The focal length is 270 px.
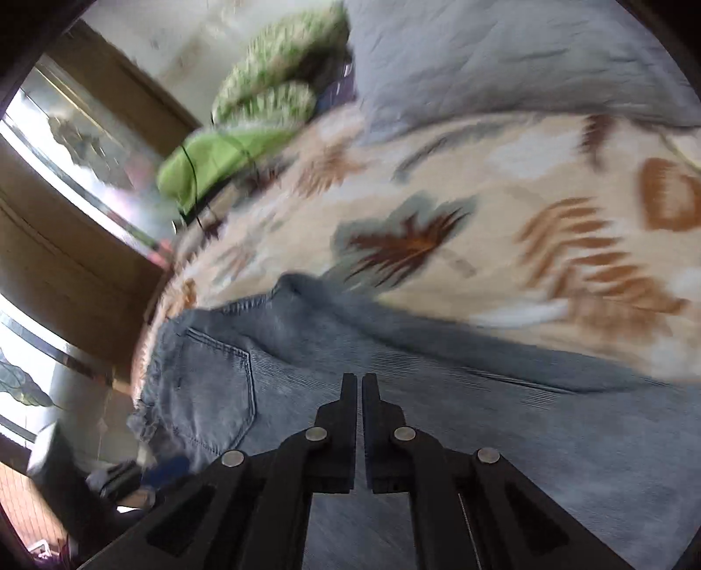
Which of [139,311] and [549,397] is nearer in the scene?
[549,397]

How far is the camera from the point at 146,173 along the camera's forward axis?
71.8cm

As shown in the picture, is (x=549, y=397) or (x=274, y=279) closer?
(x=549, y=397)

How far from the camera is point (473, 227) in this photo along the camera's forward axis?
20.9 centimetres

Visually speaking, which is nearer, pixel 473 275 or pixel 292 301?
pixel 473 275

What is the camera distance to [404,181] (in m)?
0.282

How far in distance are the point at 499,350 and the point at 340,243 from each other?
0.637ft

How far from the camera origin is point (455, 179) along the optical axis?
9.64 inches

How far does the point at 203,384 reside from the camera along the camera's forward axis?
23.1 centimetres

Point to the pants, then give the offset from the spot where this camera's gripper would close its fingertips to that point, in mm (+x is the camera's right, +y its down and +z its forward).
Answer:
[438, 417], offset (46, 24, 8)

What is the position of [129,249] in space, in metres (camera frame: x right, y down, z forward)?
(-0.838, -0.221, 0.719)

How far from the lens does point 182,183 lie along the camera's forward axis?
20.12 inches

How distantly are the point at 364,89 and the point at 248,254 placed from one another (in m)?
0.313

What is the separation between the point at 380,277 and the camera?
23.2 centimetres

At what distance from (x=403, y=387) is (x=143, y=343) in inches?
25.06

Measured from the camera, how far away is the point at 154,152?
712 millimetres

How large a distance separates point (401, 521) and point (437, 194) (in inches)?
10.85

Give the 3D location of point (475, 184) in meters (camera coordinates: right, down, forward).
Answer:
(0.120, -0.124, 0.229)
